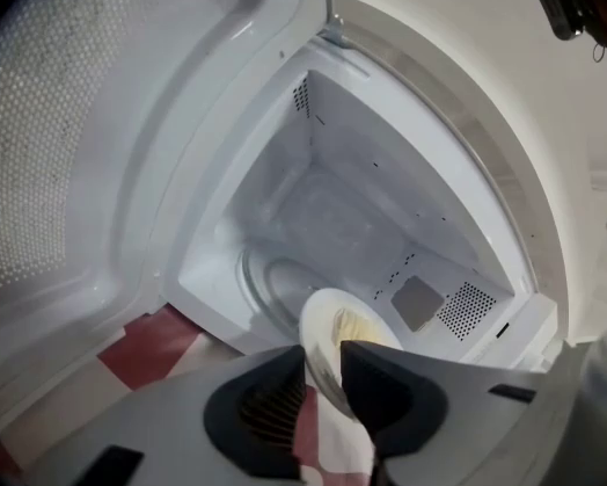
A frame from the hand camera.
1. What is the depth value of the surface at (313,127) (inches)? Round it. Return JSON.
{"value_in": 7}
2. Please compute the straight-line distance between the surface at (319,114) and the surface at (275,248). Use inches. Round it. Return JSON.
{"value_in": 8}
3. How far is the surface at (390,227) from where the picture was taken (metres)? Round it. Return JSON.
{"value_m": 0.34}
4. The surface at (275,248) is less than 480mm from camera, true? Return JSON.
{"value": true}
